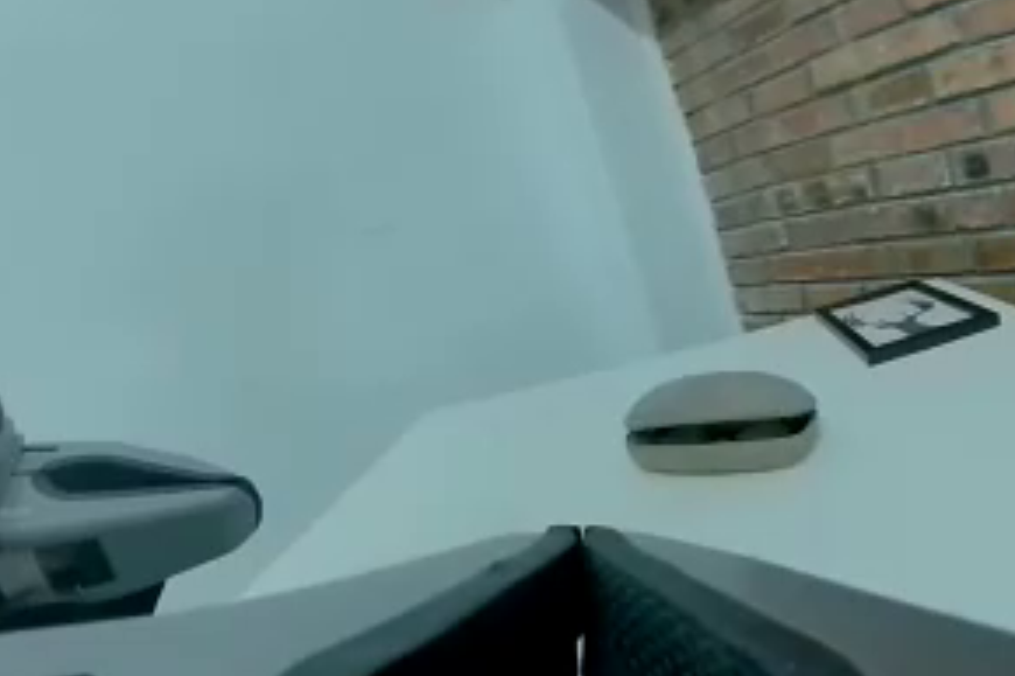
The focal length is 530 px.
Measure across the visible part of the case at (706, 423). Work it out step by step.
True span ≈ 15.7 cm
Endpoints: (624, 423), (817, 423)
Span in pixels = 817 − 624 = 193 px
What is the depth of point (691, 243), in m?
1.018
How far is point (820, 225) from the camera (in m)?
0.818
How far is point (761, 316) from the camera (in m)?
0.990
